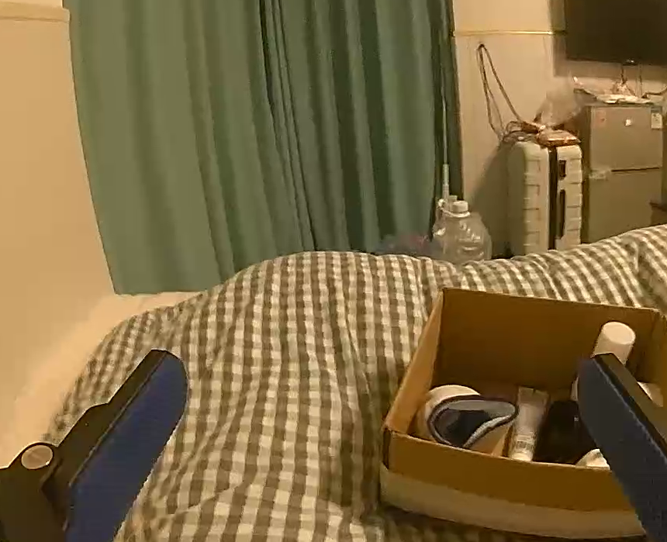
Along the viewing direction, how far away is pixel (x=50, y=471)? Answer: 2.8 inches.
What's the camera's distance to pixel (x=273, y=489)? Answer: 11.9 inches.
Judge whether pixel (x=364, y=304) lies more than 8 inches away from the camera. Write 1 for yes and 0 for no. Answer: 1
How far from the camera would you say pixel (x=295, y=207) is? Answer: 95.8 inches.
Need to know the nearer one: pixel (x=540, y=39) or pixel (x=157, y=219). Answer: Pixel (x=157, y=219).
